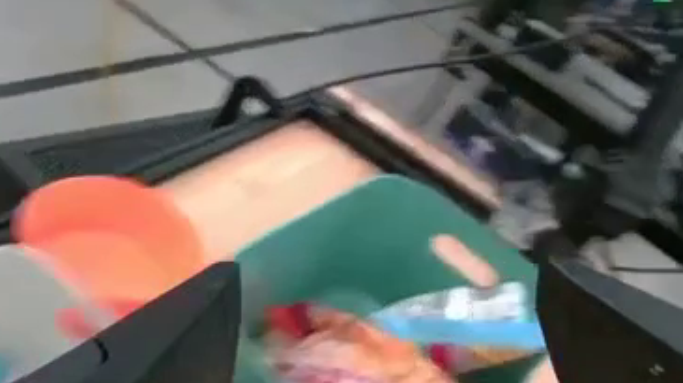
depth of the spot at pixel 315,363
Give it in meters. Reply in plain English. The spot at pixel 315,363 is at a depth of 0.335m.
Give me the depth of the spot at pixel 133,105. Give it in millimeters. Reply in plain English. Seen from the camera, the spot at pixel 133,105 lies at a depth of 2233mm.
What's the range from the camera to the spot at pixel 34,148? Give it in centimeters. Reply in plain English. The estimated depth of the spot at pixel 34,148 from the camera is 92.9cm.
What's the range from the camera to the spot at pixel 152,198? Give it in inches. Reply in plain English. Relative to the camera, the spot at pixel 152,198 sits at a depth of 17.8in.
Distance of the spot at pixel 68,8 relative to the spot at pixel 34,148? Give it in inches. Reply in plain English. The straight-line distance between the spot at pixel 34,148 and the spot at pixel 68,8 is 77.4in.
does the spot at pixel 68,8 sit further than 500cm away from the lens no
